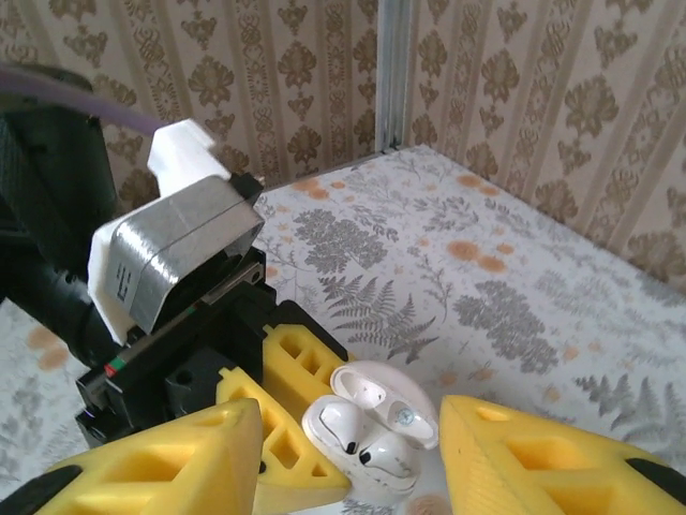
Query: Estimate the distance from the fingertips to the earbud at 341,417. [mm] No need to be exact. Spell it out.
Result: sixty-five millimetres
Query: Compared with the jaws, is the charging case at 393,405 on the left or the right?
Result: right
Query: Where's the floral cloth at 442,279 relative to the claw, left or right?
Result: right
